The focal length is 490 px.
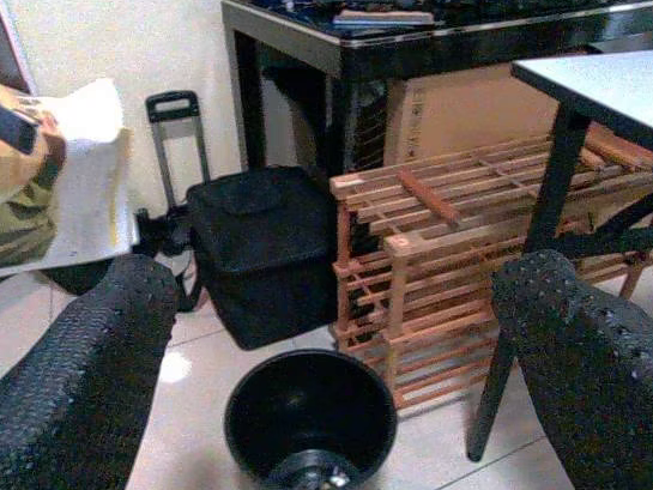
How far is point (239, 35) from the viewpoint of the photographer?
4.023 feet

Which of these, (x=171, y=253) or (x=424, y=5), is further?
(x=171, y=253)

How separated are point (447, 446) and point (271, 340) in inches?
16.14

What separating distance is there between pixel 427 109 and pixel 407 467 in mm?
632

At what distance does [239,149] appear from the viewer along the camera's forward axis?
1434 mm

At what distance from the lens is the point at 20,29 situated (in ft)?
3.570

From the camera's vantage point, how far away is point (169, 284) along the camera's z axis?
9.2 centimetres

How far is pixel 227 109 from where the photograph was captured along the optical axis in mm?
1364

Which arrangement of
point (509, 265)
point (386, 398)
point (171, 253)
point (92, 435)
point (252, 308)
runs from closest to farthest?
1. point (92, 435)
2. point (509, 265)
3. point (386, 398)
4. point (252, 308)
5. point (171, 253)

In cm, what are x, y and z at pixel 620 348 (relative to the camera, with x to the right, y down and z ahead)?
(4.0, 1.4, 6.7)

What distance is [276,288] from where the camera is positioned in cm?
98.7

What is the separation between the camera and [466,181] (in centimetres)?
82.3

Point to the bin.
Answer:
[309, 429]

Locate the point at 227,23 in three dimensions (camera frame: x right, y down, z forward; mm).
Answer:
(-258, -575, 1222)

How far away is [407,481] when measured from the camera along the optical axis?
2.727 ft

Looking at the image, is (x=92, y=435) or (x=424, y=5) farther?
(x=424, y=5)

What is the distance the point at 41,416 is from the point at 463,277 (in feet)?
2.740

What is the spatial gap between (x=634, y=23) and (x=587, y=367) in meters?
1.117
